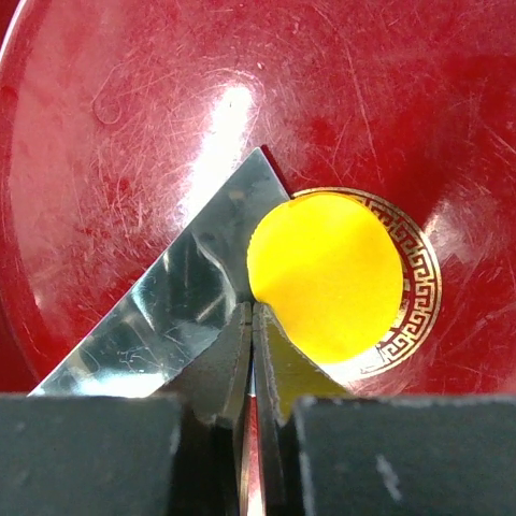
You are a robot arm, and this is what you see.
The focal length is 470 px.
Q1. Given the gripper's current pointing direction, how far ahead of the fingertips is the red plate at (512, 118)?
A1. Approx. 31 mm.

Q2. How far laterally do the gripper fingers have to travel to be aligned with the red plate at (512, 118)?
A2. Close to 72 mm right.

